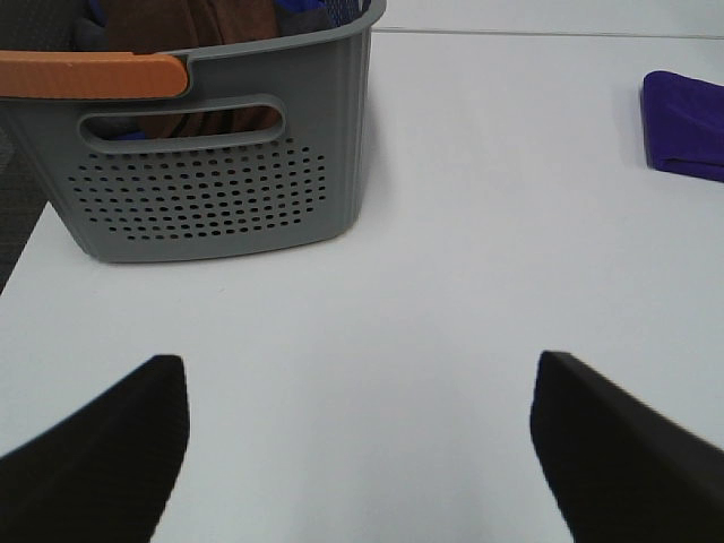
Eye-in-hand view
the orange handle near (x=91, y=74) ahead of fingertips along the gripper's pointing direction ... 212 mm
end effector tip to the grey perforated laundry basket near (x=215, y=180) distance ... 295 mm
the orange handle near (x=91, y=74) left/right of gripper ... Left
Up/down to aim the fingers at the orange handle near (x=91, y=74) (camera frame) ... Up
